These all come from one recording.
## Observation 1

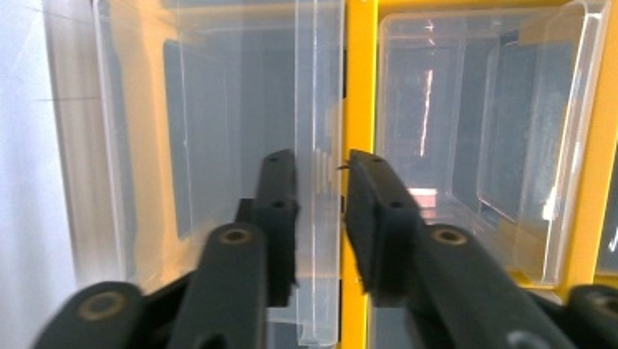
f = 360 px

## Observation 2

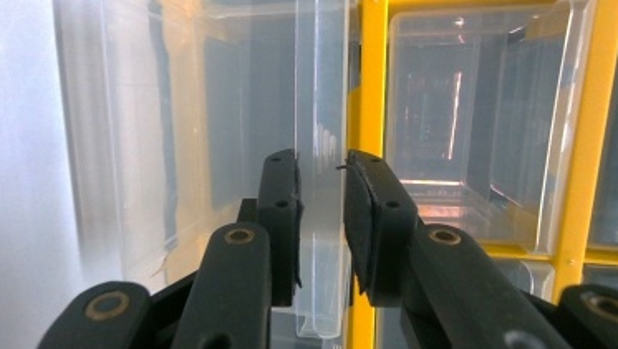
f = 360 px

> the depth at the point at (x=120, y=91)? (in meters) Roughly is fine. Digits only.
0.16
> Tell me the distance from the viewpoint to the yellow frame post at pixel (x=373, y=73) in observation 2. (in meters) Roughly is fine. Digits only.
0.17
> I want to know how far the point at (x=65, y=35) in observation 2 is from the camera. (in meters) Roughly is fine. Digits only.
0.13
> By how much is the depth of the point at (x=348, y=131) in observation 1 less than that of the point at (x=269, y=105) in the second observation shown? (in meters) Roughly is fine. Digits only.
0.03
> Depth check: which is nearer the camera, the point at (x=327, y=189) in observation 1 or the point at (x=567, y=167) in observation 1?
point at (x=327, y=189) in observation 1
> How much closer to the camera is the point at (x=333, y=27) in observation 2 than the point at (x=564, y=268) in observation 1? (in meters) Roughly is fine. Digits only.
0.07
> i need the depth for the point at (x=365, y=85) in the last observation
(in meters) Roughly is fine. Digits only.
0.17
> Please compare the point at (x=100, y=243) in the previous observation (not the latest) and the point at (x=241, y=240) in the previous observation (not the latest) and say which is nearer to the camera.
point at (x=241, y=240) in the previous observation (not the latest)
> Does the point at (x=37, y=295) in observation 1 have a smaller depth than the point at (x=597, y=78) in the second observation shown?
Yes.
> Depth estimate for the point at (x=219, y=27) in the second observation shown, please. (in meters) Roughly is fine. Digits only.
0.19
